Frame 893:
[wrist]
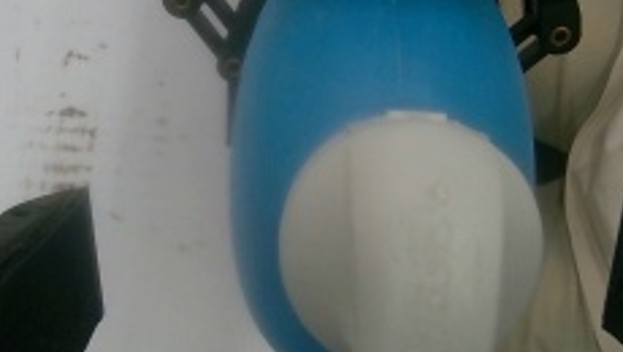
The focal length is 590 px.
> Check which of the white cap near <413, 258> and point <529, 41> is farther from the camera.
point <529, 41>
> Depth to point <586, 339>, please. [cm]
48.3
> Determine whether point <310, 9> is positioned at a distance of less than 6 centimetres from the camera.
nope
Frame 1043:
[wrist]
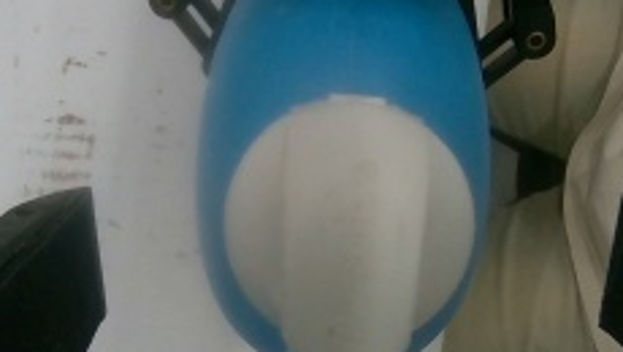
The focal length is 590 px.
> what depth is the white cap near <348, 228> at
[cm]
7.8
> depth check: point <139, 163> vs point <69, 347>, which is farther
point <139, 163>
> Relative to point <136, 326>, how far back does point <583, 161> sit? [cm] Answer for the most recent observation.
13.1
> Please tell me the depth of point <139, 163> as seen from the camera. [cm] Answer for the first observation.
35.9
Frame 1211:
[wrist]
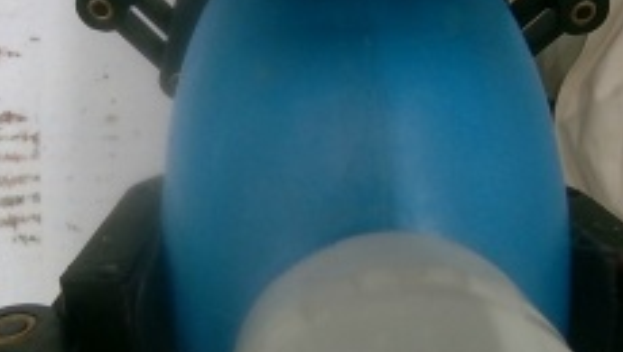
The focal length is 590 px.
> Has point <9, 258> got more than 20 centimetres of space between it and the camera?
yep
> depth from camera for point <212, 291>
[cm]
7.8
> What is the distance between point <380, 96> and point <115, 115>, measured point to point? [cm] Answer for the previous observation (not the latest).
30.1
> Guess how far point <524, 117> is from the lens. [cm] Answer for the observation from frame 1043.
52.9
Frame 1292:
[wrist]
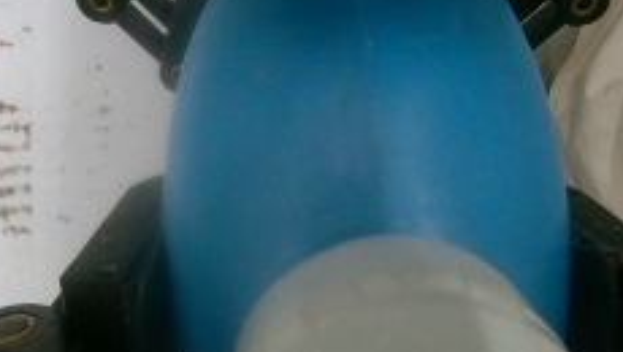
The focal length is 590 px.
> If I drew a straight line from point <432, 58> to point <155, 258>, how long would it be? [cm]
4.7
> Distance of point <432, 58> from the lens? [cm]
7.9
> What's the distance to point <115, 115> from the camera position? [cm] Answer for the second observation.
35.7
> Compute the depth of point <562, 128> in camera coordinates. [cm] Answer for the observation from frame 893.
52.4
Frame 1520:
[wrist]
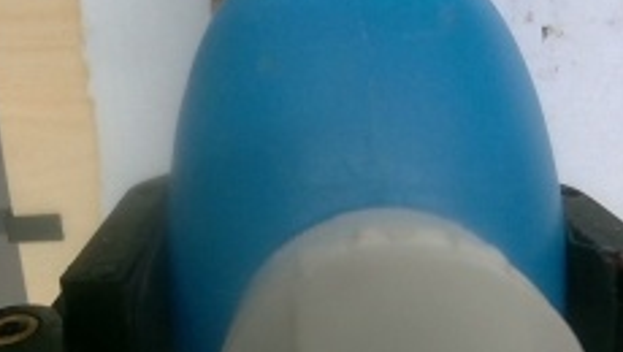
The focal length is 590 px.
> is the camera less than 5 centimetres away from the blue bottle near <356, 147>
nope
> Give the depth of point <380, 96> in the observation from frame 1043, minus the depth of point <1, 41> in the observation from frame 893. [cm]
-26.6
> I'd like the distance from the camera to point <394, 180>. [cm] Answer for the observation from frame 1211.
7.2
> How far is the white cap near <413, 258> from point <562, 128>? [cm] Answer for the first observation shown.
49.9
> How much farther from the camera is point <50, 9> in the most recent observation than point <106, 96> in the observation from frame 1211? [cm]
8.5
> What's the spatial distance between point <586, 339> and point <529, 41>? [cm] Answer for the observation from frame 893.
40.0
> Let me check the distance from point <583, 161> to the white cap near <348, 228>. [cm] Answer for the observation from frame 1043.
47.1
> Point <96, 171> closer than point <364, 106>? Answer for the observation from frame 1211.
nope
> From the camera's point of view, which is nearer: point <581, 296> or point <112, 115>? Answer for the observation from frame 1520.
point <581, 296>
